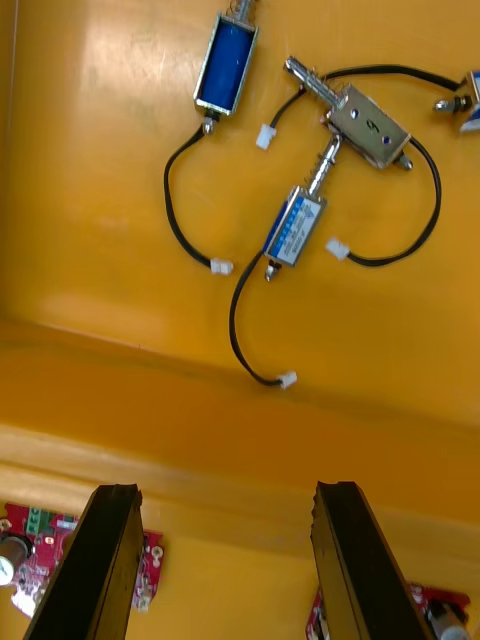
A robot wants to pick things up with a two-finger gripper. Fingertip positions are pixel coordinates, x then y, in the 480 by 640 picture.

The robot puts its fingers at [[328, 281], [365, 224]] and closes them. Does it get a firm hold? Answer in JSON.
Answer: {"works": true}

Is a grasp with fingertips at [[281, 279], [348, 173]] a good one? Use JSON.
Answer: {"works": false, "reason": "blocked"}

